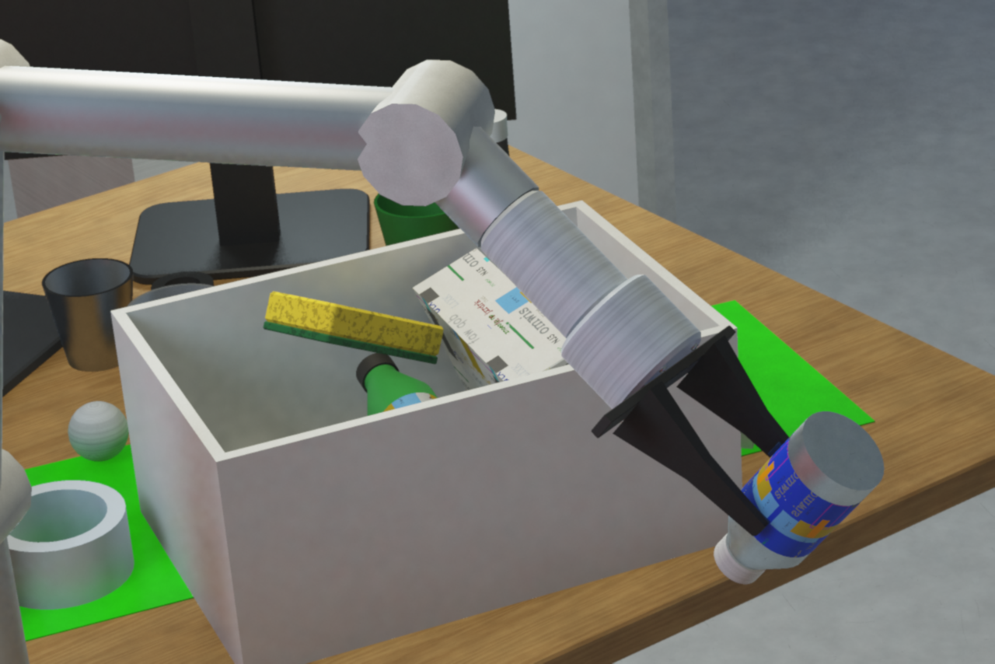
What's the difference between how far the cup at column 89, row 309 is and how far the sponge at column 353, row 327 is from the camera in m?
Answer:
0.33 m
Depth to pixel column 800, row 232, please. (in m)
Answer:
4.56 m
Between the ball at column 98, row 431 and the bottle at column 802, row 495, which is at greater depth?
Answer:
The ball
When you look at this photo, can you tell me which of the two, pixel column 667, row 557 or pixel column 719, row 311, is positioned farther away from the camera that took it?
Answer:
Pixel column 719, row 311
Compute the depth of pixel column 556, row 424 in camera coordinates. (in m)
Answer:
1.78 m
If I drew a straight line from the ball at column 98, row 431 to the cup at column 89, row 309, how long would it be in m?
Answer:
0.17 m
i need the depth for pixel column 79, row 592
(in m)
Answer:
1.86 m
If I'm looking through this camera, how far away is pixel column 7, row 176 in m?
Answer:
5.05 m
